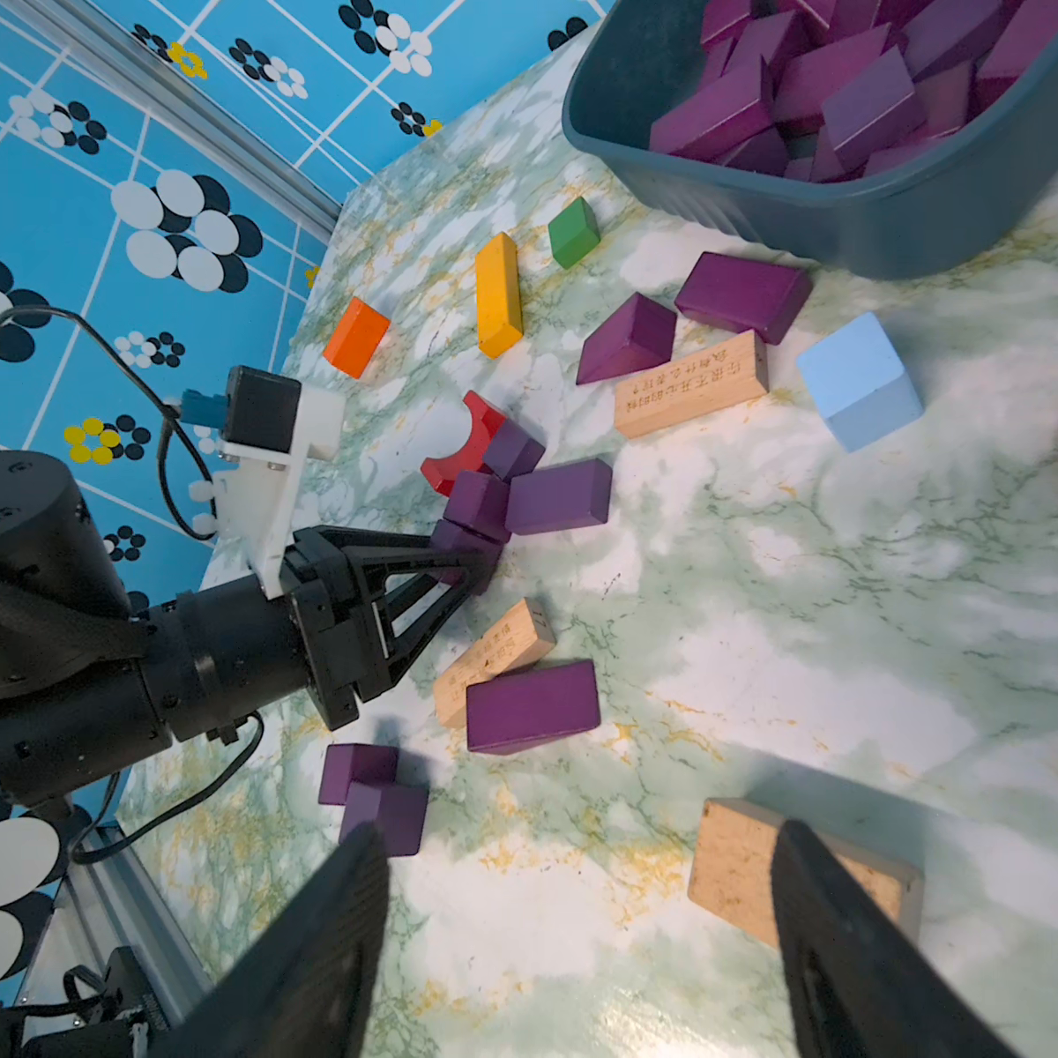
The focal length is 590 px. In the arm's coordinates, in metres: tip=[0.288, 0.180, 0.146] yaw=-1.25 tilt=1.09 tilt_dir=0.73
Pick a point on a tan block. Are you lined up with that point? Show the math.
Tan block: pixel (727, 862)
Spot straight below the gripper: (822, 855)
Error right in the picture ≈ -0.020 m
Error up in the picture ≈ -0.003 m
Picture right, in the arm's axes = (cos(yaw), sin(yaw)) = (cos(-1.25), sin(-1.25)) = (0.315, -0.949)
Picture up, in the arm's axes = (-sin(yaw), cos(yaw)) = (0.949, 0.315)
Move = error right × picture right + error up × picture up = -0.020 × (0.315, -0.949) + (-0.003) × (0.949, 0.315) = (-0.009, 0.018) m
New position = tip + move = (0.288, 0.180) + (-0.009, 0.018) = (0.279, 0.198) m
Distance to move = √((-0.009)² + 0.018²) = 0.02012 m
Lined up (within 0.02 m)? 0.02012 ≥ 0.02, so no
